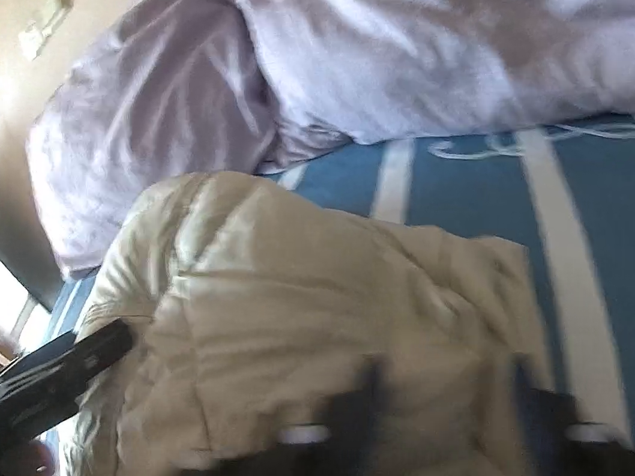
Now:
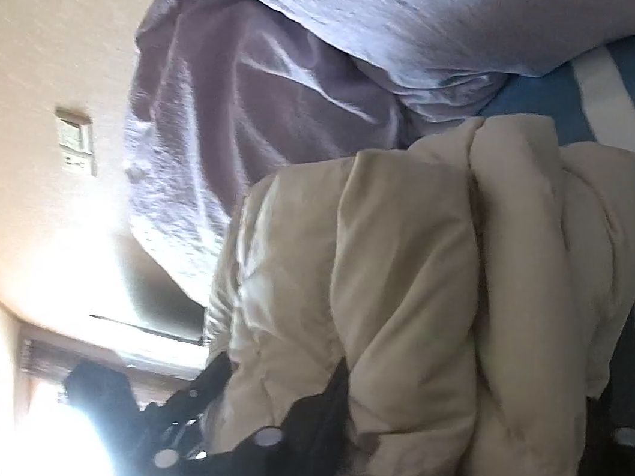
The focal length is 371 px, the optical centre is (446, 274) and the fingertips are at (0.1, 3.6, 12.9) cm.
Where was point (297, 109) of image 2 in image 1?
[216, 100]
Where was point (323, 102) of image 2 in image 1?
[233, 104]
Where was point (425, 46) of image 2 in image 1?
[311, 98]
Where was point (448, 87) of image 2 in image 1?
[310, 131]
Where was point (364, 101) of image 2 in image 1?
[259, 117]
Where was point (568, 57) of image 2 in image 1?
[388, 138]
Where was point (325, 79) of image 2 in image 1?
[245, 90]
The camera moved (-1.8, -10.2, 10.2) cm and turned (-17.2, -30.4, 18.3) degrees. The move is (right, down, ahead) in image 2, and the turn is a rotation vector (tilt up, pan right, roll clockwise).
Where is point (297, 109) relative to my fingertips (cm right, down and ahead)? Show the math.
Same point in image 1: (216, 100)
Lens distortion: too large to triangulate
Depth by eye ≈ 26.7 cm
Right of the camera ≈ -12.3 cm
Down from the camera ≈ -13.6 cm
From the fingertips = (right, down, depth) − fingertips = (-12.3, -13.6, 26.7) − (0.1, 3.6, 12.9) = (-12.4, -17.2, 13.8) cm
Would closing now pinch that exact spot? no
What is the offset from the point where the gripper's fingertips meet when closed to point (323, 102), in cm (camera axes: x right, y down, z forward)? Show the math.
Same point in image 1: (233, 104)
Lens distortion: too large to triangulate
Depth by eye ≈ 26.4 cm
Right of the camera ≈ -10.0 cm
Down from the camera ≈ -13.9 cm
From the fingertips = (right, down, depth) − fingertips = (-10.0, -13.9, 26.4) − (0.1, 3.6, 12.9) = (-10.1, -17.5, 13.5) cm
Would closing now pinch that exact spot? no
